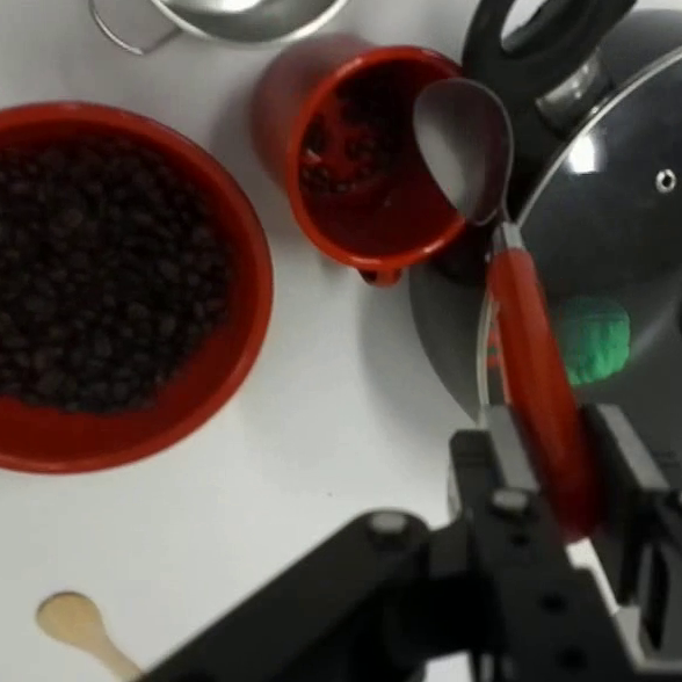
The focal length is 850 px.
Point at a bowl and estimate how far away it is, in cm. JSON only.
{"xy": [7, 434], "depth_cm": 36.2}
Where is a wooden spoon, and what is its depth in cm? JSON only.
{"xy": [70, 619], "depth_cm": 47.8}
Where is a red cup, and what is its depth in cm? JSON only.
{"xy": [348, 130], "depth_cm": 38.7}
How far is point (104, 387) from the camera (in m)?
0.39
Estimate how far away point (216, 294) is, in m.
0.39
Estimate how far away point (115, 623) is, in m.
0.50
